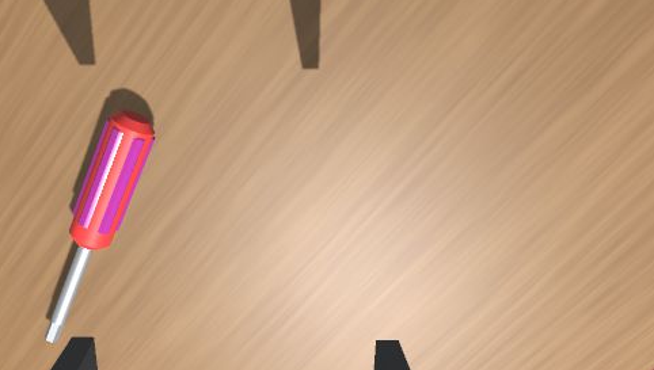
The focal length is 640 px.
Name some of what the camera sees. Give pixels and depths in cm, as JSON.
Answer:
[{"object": "screwdriver", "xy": [103, 199], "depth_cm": 23.3}]

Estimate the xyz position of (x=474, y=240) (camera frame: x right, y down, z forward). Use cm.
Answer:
(5.8, 2.3, 26.3)

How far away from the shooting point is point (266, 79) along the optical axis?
0.240 metres

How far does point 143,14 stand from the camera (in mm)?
231

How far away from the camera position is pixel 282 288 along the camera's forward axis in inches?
10.47

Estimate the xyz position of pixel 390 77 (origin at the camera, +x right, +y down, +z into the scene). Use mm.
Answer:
(22, -39, 242)

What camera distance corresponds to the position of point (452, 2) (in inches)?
9.26

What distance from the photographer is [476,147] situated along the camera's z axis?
0.825ft

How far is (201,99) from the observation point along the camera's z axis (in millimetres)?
241

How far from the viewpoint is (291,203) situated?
0.255 metres

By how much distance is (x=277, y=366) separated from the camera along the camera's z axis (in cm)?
27.7
